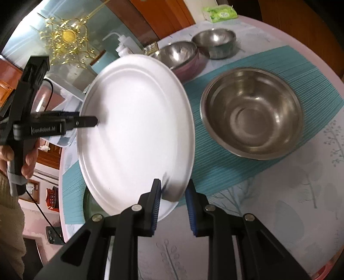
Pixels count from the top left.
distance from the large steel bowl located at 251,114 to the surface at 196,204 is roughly 177 millimetres
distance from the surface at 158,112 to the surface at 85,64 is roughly 657 millimetres
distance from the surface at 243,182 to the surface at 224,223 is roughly 121 millimetres
